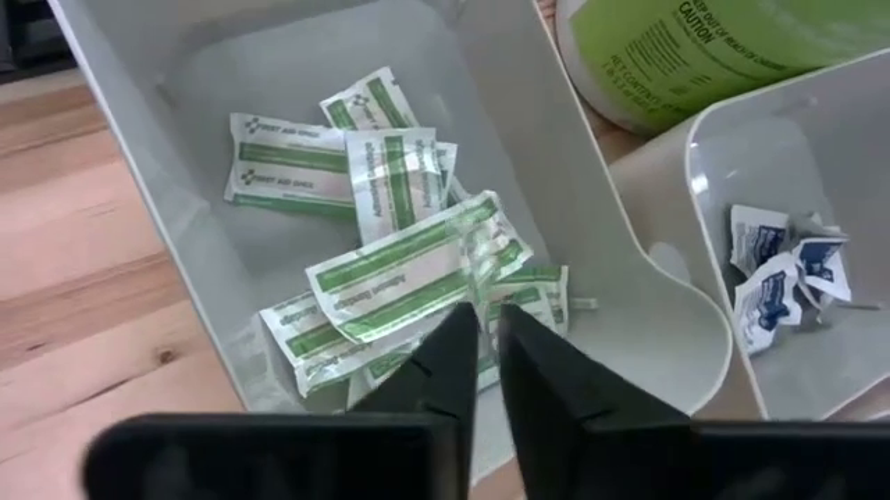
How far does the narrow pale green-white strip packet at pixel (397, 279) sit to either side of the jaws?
left: 3 centimetres
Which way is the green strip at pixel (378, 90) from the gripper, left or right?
left
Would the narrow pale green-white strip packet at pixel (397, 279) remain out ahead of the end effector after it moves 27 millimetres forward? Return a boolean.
true
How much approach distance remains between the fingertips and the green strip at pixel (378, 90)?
approximately 10 centimetres
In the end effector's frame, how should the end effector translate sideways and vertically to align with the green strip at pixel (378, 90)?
left: 4 centimetres, up: 6 centimetres
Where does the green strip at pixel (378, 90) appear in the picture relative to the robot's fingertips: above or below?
above
